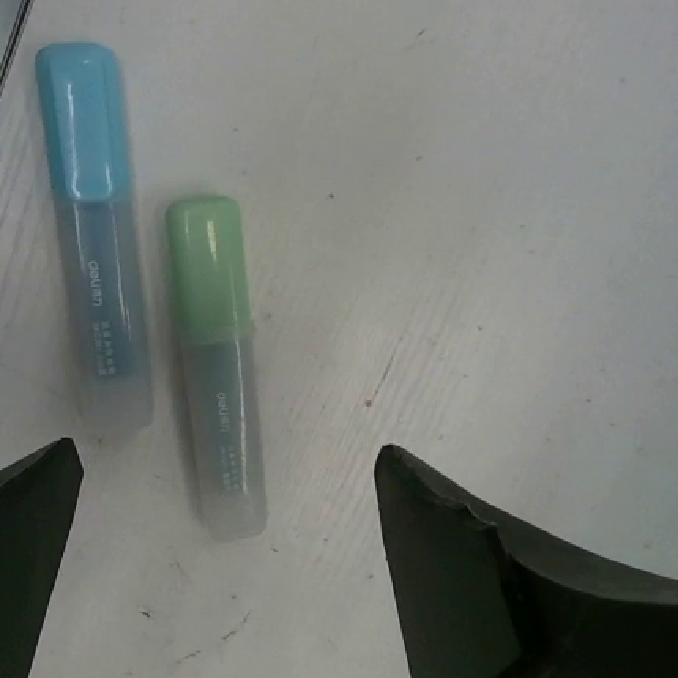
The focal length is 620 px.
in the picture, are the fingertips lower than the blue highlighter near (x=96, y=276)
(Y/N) Y
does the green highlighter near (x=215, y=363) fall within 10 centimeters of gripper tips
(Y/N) Y
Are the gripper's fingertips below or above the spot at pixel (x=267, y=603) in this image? above
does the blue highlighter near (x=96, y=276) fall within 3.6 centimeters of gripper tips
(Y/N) N
